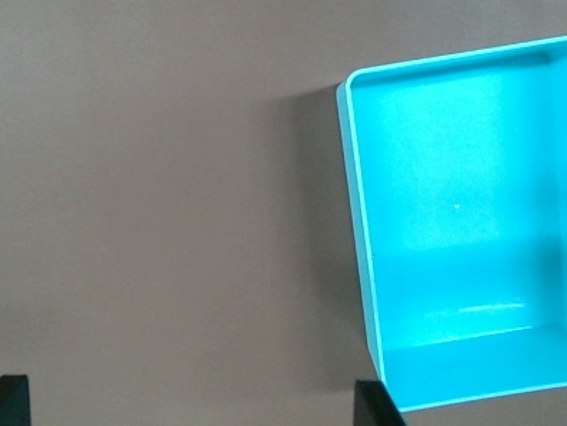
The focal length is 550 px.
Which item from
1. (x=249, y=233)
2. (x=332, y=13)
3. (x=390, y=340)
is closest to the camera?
(x=332, y=13)

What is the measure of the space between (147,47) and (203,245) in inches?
8.41

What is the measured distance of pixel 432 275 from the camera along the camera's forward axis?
625 millimetres

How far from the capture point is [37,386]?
0.61m

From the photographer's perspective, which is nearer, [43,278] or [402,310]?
[43,278]

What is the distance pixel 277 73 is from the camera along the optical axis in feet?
1.84

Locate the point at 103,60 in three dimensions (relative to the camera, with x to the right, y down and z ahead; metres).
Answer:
(-0.183, -0.155, 0.542)

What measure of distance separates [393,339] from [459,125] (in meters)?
0.24

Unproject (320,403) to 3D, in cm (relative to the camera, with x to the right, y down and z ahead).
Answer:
(4.1, 21.7, 64.6)

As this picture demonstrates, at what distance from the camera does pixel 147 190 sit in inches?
22.61

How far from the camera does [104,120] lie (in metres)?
0.56

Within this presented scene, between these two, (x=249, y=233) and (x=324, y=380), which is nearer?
(x=249, y=233)

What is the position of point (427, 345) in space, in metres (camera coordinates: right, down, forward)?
(0.159, 0.147, 0.639)

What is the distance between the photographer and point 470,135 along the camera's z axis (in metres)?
0.59

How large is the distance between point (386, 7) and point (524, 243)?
0.30 metres

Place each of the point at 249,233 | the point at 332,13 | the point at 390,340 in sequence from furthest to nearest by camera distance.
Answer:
the point at 390,340
the point at 249,233
the point at 332,13

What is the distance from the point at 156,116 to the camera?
559mm

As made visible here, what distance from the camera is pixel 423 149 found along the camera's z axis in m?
0.59

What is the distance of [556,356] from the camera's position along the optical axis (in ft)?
1.95

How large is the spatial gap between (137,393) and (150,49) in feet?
1.25

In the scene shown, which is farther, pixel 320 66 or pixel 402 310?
pixel 402 310

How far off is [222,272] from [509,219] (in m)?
0.32

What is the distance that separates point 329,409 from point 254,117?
13.46 inches
